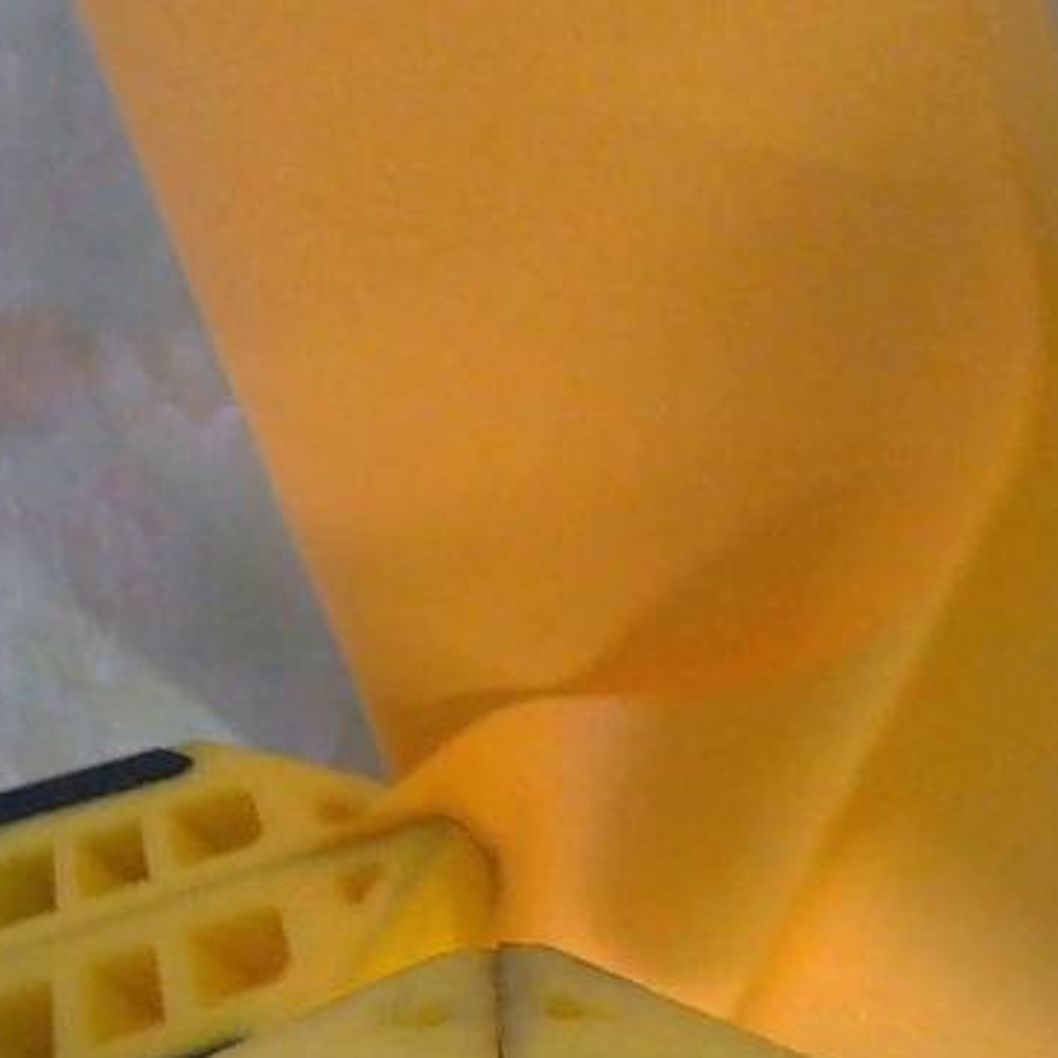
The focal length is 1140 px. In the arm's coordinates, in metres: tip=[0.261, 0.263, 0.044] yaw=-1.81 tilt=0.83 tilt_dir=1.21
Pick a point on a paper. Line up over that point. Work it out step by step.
Paper: at (616, 243)
Going straight down, the gripper lands at: (728, 849)
Error right in the picture ≈ -0.014 m
Error up in the picture ≈ 0.057 m
Picture right, in the arm's axes = (cos(yaw), sin(yaw)) = (cos(-1.81), sin(-1.81)) = (-0.237, -0.972)
Picture up, in the arm's axes = (-sin(yaw), cos(yaw)) = (0.972, -0.237)
Move = error right · picture right + error up · picture up = -0.014 · (-0.237, -0.972) + 0.057 · (0.972, -0.237) = (0.059, 0.000) m
Goal = tip + move = (0.261, 0.263) + (0.059, 0.000) = (0.320, 0.263) m
Distance to move = √(0.059² + 0.000²) = 0.059 m
Lined up already (within 0.02 m)? 0.059 ≥ 0.02, so no
